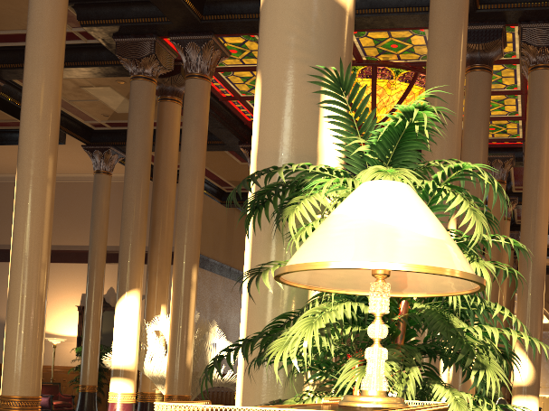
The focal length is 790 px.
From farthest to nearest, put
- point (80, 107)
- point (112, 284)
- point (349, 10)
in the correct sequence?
point (112, 284) → point (80, 107) → point (349, 10)

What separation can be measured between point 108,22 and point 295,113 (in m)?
9.46

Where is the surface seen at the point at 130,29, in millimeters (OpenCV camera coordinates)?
(-1943, -2321, 11887)

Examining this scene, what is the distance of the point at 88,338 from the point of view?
55.2ft

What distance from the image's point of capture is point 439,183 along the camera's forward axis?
2.24 m

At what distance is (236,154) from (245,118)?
2.59m

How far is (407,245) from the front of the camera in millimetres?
1406

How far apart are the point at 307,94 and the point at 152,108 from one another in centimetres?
938

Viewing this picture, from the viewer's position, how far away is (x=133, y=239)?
11.6m

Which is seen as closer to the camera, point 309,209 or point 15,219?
point 309,209

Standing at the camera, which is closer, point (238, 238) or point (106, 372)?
point (106, 372)

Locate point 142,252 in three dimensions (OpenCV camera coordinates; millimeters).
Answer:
(-1849, 694, 11631)

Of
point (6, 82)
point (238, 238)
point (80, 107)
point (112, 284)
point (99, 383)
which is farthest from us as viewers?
point (238, 238)

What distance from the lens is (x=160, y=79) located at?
42.1ft

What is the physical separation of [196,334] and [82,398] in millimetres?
5966

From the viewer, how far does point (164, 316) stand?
1218 centimetres

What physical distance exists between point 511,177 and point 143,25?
9926 mm

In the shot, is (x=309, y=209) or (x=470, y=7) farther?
(x=470, y=7)

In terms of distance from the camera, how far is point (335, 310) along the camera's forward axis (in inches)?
81.6

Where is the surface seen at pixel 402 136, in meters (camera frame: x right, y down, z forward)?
(0.36, -0.20, 2.33)

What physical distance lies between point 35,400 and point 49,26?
360 centimetres

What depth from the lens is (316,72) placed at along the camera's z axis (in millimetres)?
2947

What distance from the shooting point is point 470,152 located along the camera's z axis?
10314 mm
